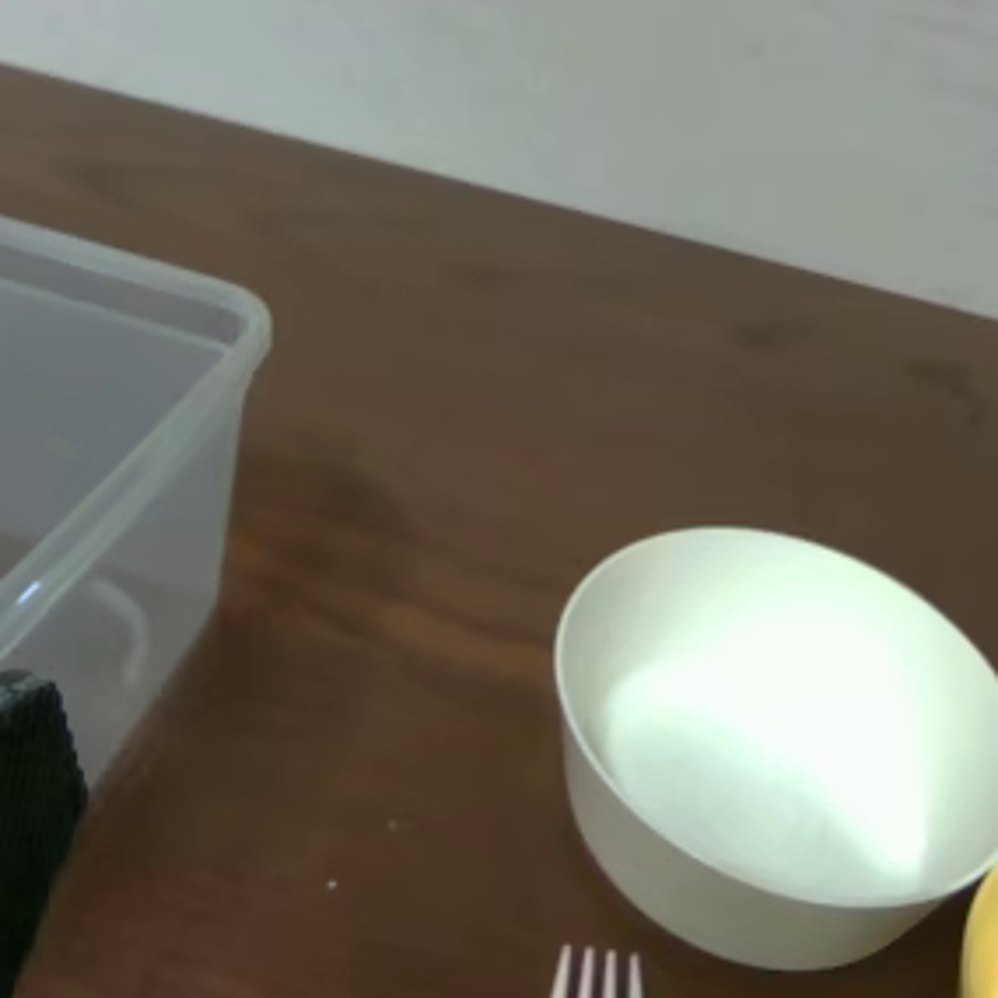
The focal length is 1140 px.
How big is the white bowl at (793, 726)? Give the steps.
Physical size ≈ 11.8 cm
Edges: (637, 543), (908, 926)
Apparent size = √((908 - 637)² + (926 - 543)²) = 469 px
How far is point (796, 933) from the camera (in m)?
0.240
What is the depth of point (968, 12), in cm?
52.4
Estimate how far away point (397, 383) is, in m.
0.448
